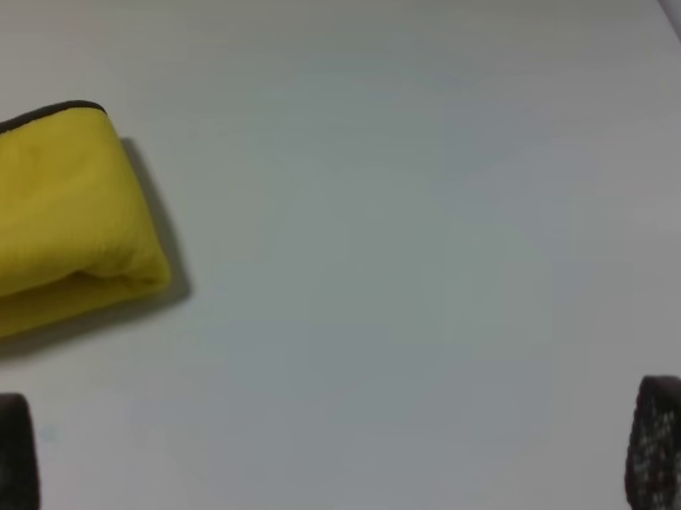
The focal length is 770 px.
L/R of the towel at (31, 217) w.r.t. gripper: left
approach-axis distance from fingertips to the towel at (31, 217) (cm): 31
